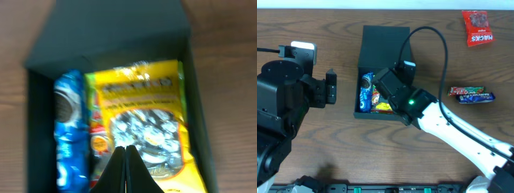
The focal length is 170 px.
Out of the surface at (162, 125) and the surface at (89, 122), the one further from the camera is the surface at (89, 122).
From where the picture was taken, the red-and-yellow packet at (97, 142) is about 23.0 cm away.
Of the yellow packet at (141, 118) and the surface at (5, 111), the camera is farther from the surface at (5, 111).
